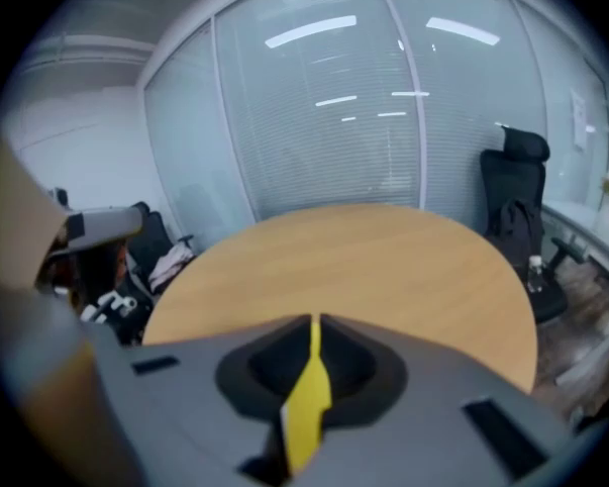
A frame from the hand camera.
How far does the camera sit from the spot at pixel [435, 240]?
Around 33.8 centimeters

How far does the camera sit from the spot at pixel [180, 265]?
Around 128.0 centimeters

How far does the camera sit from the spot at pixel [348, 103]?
Around 56.7 centimeters

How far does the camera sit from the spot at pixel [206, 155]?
Around 92.5 centimeters

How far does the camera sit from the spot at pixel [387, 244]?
Around 38.5 centimeters

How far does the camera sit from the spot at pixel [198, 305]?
Around 31.8 centimeters

